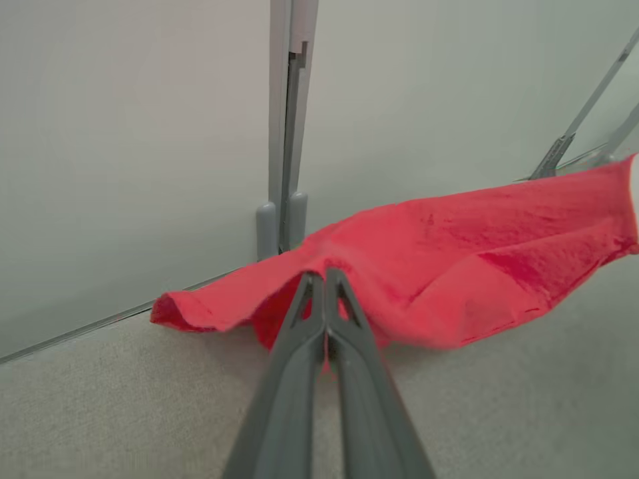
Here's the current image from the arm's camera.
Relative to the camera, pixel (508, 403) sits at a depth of 277 mm.
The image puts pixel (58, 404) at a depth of 240 mm.
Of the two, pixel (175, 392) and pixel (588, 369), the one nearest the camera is pixel (175, 392).
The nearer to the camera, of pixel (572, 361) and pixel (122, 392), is pixel (122, 392).
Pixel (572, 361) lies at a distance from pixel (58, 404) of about 473 mm.
